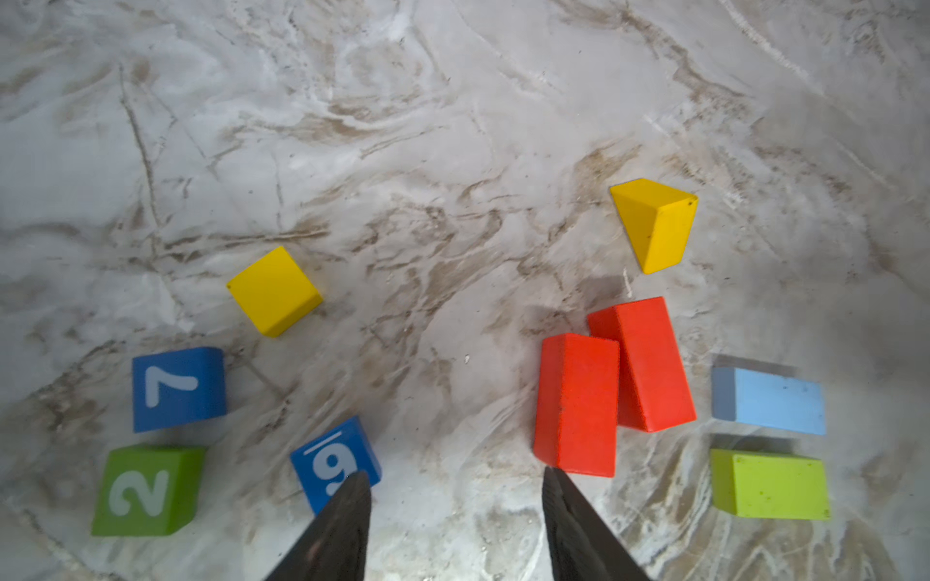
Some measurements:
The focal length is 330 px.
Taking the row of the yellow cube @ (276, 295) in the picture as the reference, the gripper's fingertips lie below it.
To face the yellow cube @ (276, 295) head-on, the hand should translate 3.4 inches left and 0.9 inches up.
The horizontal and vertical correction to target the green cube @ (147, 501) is 5.0 inches left and 1.5 inches down.
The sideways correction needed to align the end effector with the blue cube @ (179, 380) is 4.8 inches left.
